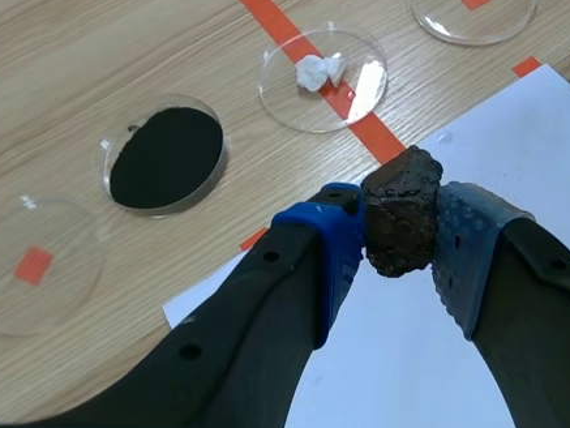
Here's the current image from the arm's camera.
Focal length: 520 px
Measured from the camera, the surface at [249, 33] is 39 centimeters away.
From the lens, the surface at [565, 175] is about 29 centimeters away.
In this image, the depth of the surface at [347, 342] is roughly 28 centimeters.
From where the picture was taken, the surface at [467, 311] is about 12 centimeters away.
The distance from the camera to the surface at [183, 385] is 7 centimeters.
